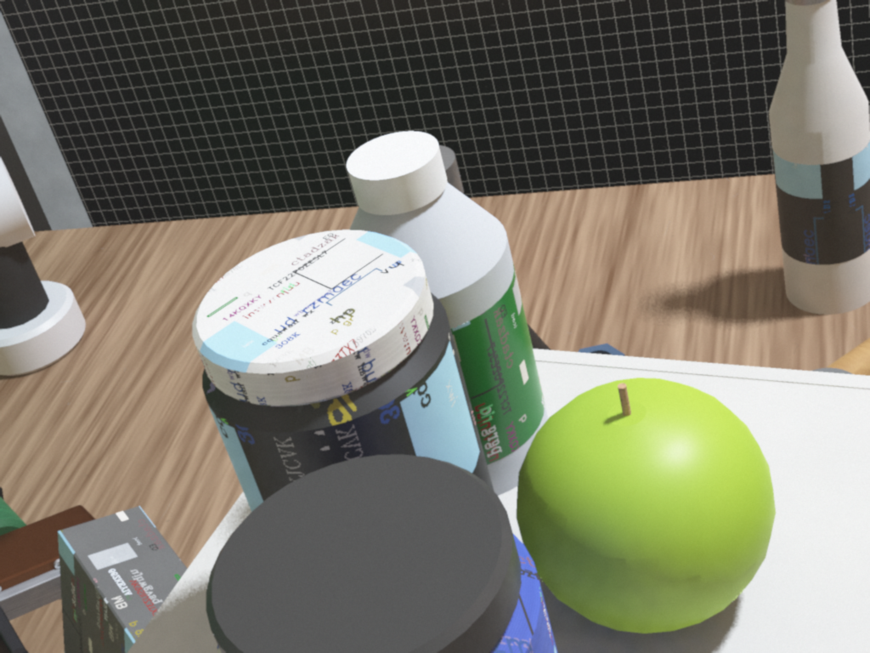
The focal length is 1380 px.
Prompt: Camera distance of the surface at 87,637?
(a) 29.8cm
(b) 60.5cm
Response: (b)

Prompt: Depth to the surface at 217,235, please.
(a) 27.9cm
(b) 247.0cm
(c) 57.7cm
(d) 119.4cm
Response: (d)

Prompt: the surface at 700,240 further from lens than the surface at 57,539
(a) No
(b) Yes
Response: (b)

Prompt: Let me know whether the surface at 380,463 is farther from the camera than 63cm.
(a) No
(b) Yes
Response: (a)

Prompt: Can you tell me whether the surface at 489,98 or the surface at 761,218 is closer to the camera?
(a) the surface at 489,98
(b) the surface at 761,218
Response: (b)

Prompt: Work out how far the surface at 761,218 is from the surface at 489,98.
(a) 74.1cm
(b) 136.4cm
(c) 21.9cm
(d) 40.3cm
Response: (d)

